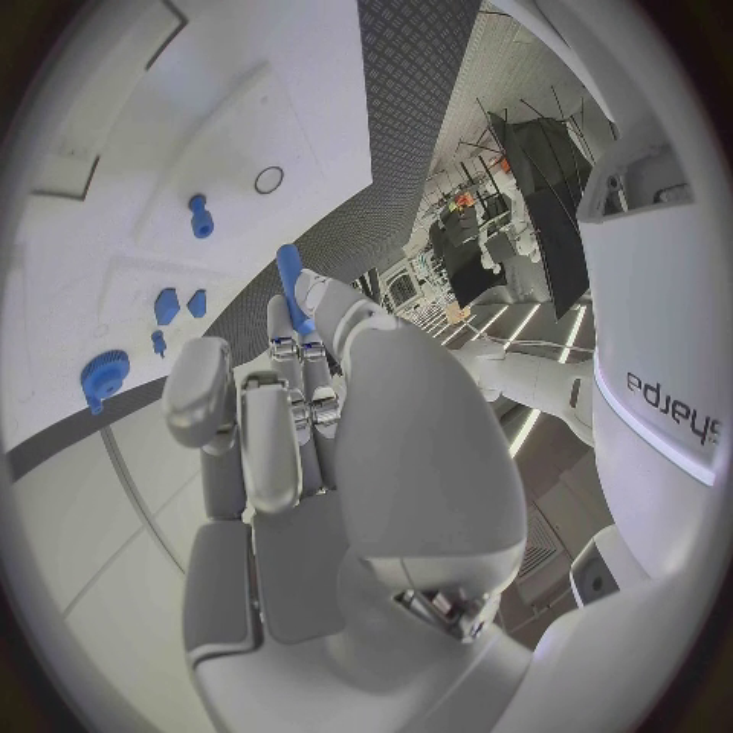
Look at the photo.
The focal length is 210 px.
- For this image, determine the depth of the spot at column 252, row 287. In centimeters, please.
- roughly 24.9 cm
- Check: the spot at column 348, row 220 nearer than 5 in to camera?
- no
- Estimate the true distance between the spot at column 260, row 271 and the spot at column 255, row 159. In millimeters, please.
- roughly 139 mm
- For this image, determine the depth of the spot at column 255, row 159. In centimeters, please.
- roughly 9.4 cm
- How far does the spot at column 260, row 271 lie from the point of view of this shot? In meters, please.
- roughly 0.221 m
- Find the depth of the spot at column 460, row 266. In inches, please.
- roughly 86.9 in
